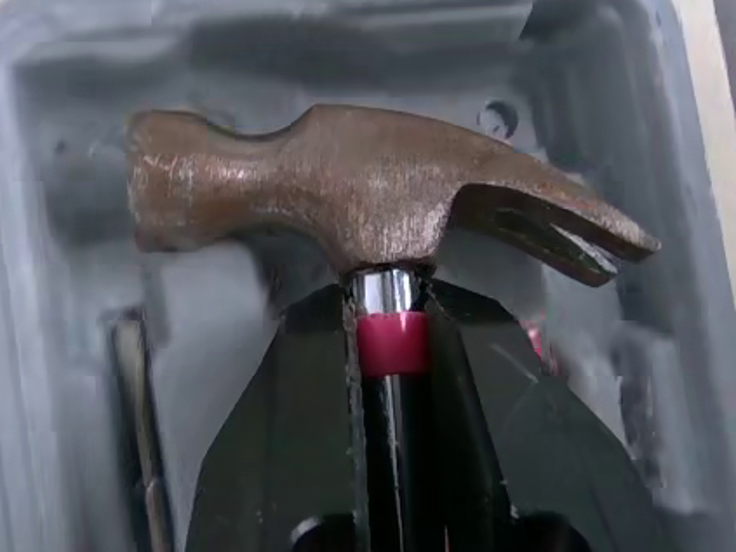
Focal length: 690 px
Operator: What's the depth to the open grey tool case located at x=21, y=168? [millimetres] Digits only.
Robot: 94
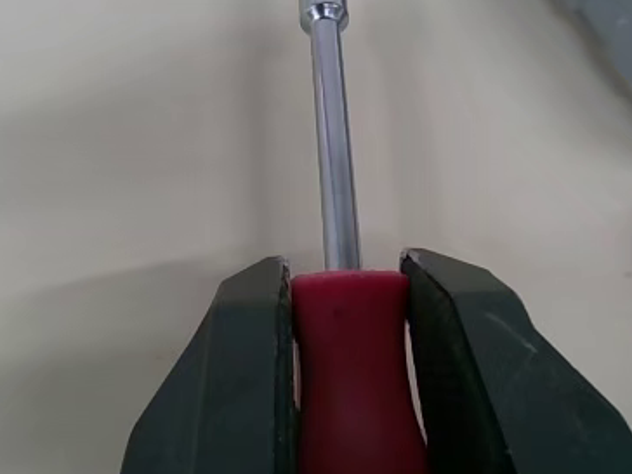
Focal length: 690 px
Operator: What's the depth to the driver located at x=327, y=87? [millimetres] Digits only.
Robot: 120
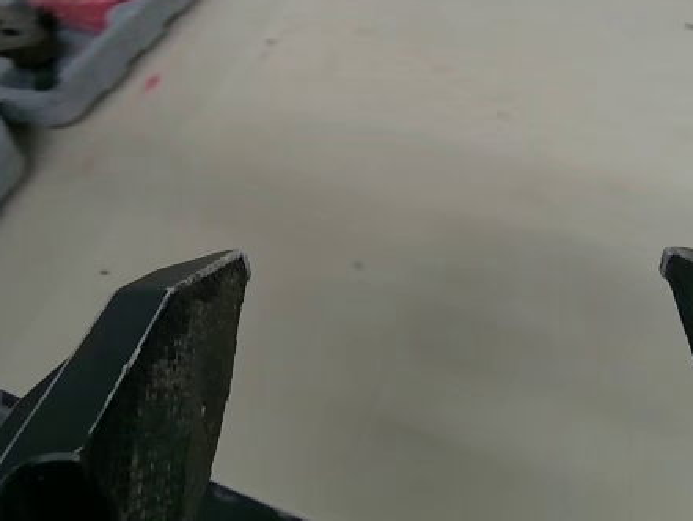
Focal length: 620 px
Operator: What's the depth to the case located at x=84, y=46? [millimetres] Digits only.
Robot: 260
